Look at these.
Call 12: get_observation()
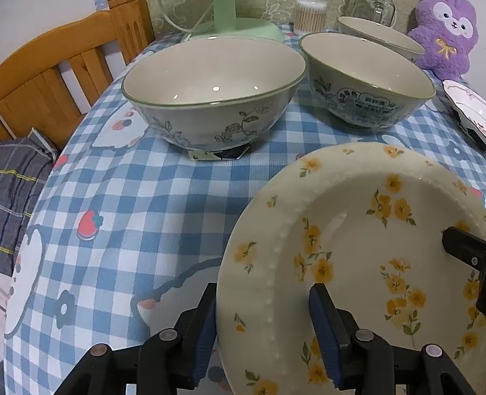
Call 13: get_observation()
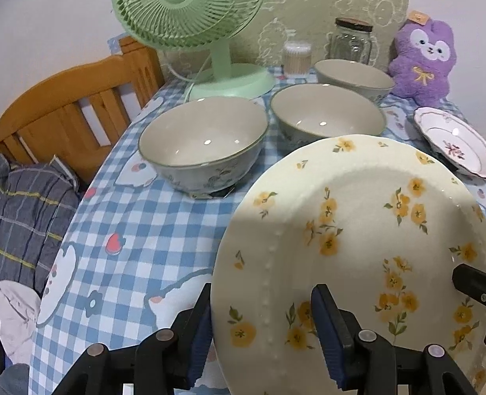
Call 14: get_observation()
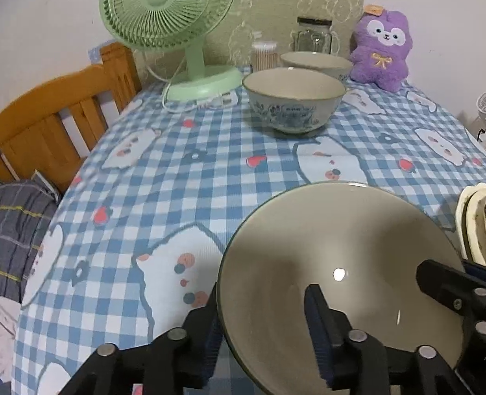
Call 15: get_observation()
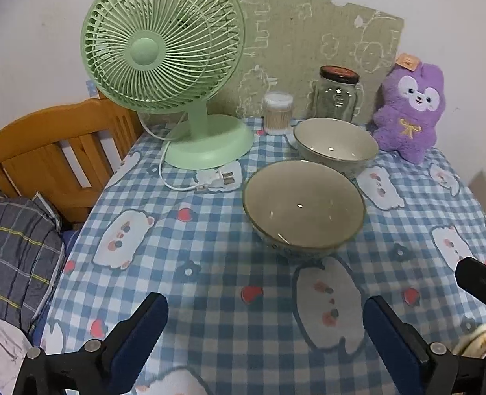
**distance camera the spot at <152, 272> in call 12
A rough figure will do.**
Approximately 14 cm.

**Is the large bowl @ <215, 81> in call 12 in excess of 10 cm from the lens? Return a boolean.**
True

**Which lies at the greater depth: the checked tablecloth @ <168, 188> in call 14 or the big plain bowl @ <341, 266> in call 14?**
My answer is the checked tablecloth.

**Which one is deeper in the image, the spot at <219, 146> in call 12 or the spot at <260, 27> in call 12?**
The spot at <260, 27> in call 12 is farther.

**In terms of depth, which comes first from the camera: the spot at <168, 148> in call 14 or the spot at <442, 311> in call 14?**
The spot at <442, 311> in call 14, I think.

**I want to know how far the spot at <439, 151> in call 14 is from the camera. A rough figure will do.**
It's roughly 28 cm from the lens.

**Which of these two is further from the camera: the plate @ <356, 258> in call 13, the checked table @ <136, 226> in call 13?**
The checked table, it's more distant.

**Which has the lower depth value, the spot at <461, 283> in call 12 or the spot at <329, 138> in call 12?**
The closer one is the spot at <461, 283> in call 12.

